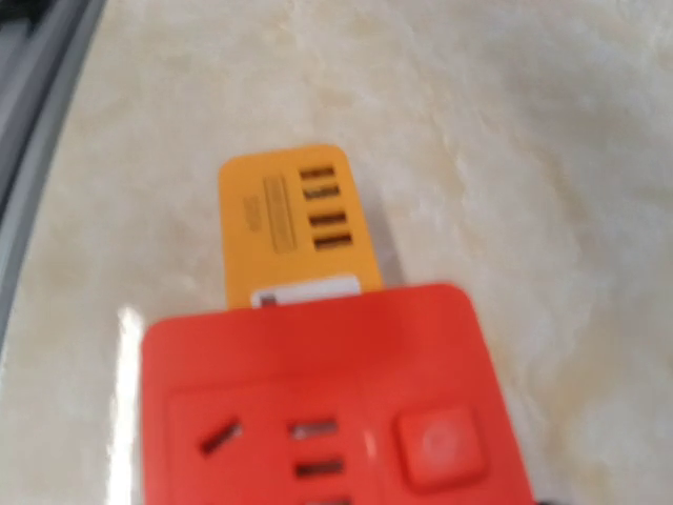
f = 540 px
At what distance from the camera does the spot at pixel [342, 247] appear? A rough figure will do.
172 mm
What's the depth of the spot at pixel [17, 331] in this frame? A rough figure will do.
189 mm
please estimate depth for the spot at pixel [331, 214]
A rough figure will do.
182 mm
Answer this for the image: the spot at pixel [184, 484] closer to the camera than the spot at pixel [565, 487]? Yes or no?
yes
